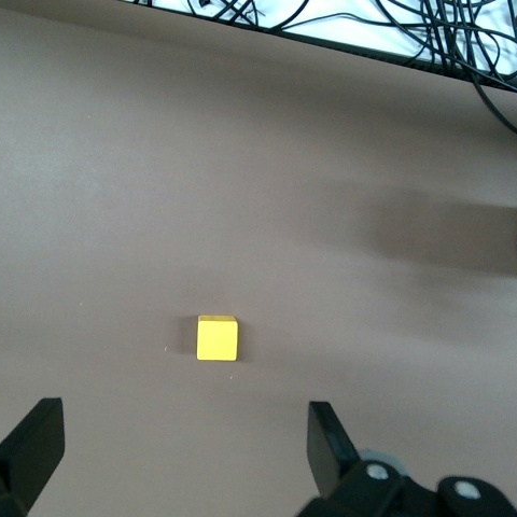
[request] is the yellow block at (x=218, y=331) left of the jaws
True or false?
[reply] False
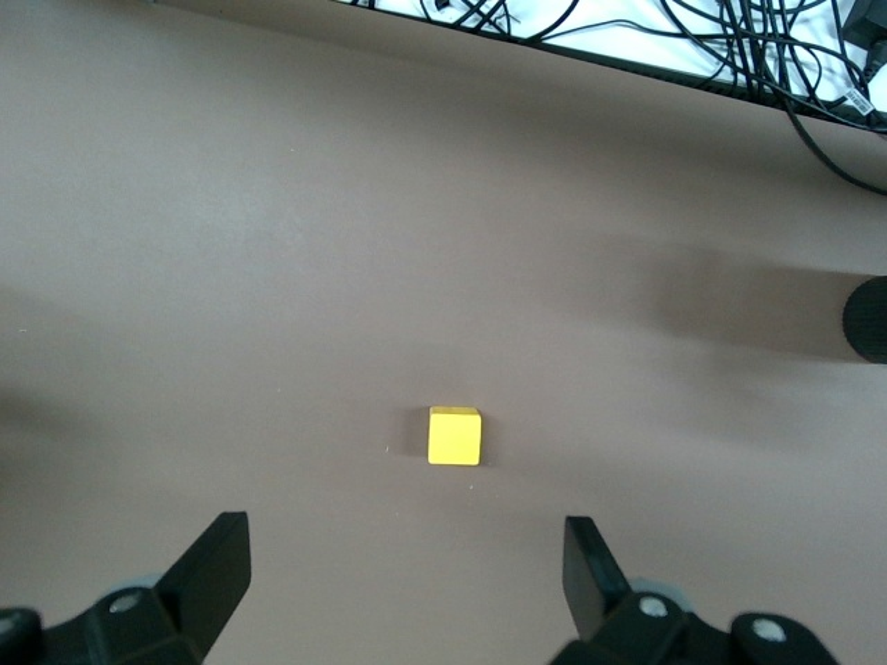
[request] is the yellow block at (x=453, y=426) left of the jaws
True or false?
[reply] False
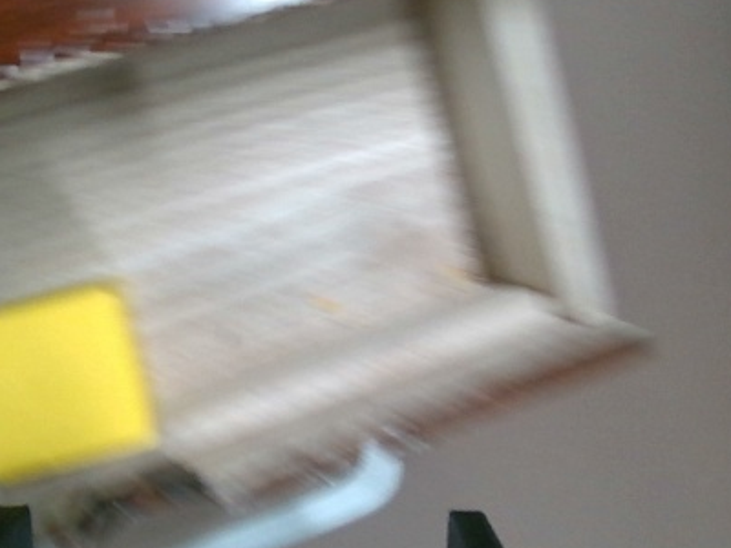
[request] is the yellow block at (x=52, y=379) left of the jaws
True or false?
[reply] True
